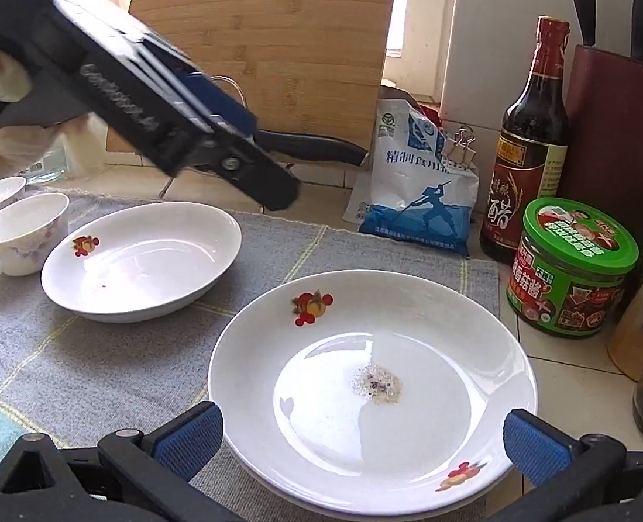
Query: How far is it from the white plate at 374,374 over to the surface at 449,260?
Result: Around 18 centimetres.
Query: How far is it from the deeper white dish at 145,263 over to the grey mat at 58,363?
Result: Around 13 centimetres.
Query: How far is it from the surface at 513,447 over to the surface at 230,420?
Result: Around 14 centimetres.
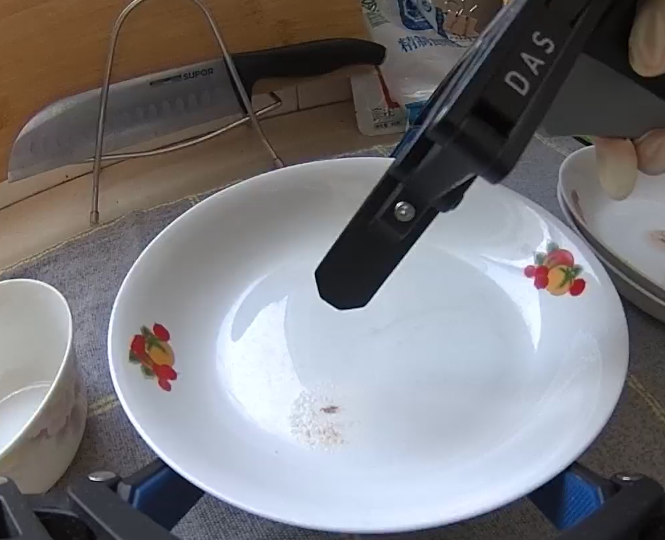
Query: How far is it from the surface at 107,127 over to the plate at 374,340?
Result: Around 26 centimetres.
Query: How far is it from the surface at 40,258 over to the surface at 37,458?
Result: Around 20 centimetres.
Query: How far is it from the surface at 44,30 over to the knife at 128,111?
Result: Around 9 centimetres.
